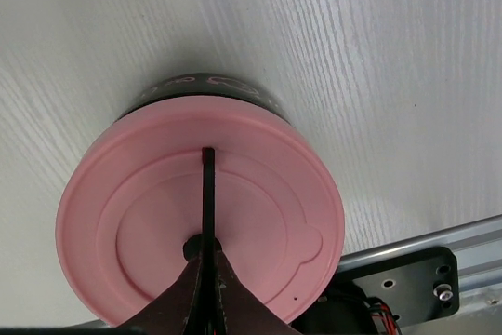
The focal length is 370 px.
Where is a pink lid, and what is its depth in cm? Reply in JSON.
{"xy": [129, 210], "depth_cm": 15.1}
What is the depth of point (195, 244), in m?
0.153
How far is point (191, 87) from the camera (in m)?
0.189
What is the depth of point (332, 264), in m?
0.162
